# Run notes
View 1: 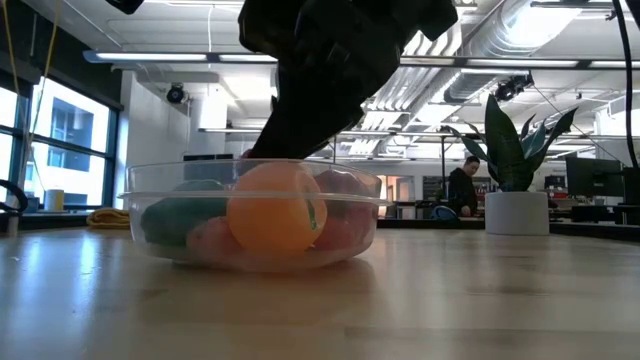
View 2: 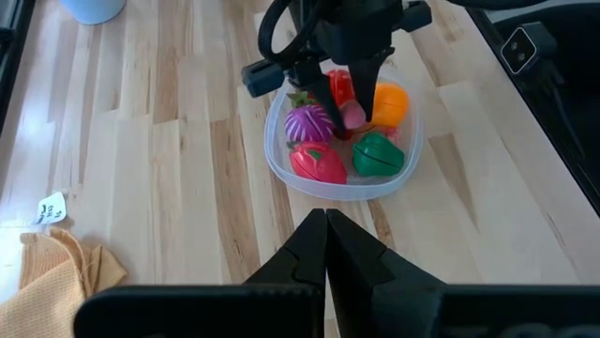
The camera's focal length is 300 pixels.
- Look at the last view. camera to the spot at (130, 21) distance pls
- ~520 mm
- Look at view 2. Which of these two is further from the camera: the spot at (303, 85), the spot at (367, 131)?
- the spot at (367, 131)
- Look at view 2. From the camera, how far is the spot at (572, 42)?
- ~358 mm
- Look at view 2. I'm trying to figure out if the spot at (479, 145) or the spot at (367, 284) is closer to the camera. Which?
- the spot at (367, 284)
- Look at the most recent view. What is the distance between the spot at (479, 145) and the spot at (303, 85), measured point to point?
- ~235 mm
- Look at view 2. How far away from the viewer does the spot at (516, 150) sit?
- ~353 mm
